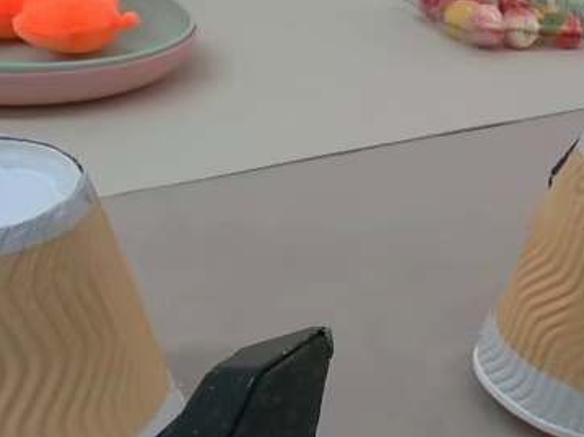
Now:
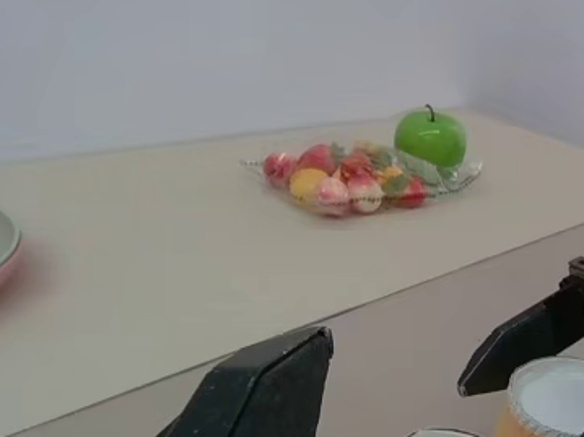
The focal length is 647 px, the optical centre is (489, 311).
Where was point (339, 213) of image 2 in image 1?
[493, 43]
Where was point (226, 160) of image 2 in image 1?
out of view
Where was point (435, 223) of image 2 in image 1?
out of view
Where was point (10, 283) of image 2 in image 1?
[183, 71]
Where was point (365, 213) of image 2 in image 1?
[518, 48]
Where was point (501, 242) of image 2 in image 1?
out of view
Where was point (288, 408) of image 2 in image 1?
on the gripper
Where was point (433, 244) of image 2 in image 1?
out of view
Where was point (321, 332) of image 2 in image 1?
on the gripper
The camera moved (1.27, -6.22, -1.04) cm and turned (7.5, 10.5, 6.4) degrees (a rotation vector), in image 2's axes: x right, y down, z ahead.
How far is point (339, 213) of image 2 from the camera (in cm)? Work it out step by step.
In image 1: (493, 43)
Lens distortion: small
Corrected for the turn = (493, 43) rotated by (-7.5, -10.5, -6.4) degrees = (351, 141)
Parallax in y = 141 - 213 = -72 px
Pixels from centre = 141 - 311 = -170 px
Depth = (focal length * move down - pixels from centre * move ahead) / parallax = (647 * (-6.22) - (-170) * (-1.04)) / (-72) = (-4024.34 - 176.8) / (-72) = -4201.14 / (-72) = 58.3 cm
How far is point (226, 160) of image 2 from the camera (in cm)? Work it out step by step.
In image 1: out of view, so can't triangulate
Depth by eye ≈ 68.2 cm
